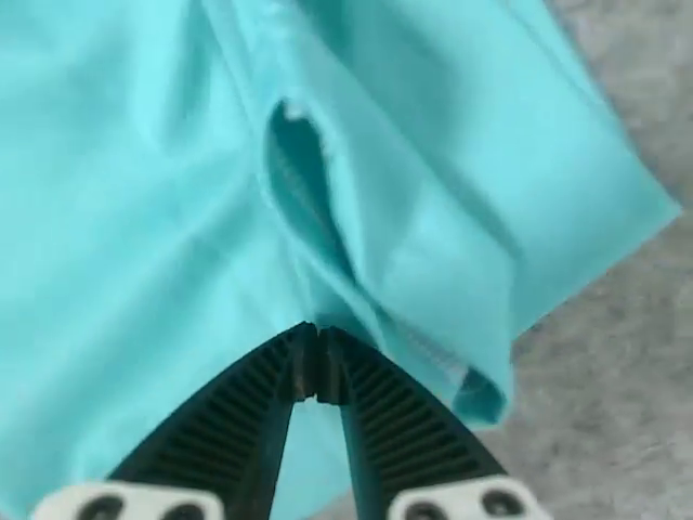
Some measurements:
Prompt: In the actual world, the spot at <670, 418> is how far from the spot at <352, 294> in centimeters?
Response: 12.7 cm

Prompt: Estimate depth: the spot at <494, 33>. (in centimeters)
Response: 11.3 cm

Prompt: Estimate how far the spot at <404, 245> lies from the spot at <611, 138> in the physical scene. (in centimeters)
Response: 6.0 cm

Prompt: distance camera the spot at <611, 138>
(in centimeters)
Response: 12.6 cm

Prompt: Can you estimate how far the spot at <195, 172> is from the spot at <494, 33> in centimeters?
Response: 8.0 cm

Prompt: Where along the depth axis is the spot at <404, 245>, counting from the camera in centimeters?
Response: 12.3 cm

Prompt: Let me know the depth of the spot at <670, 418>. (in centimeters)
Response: 16.8 cm

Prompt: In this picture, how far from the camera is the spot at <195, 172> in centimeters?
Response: 12.8 cm

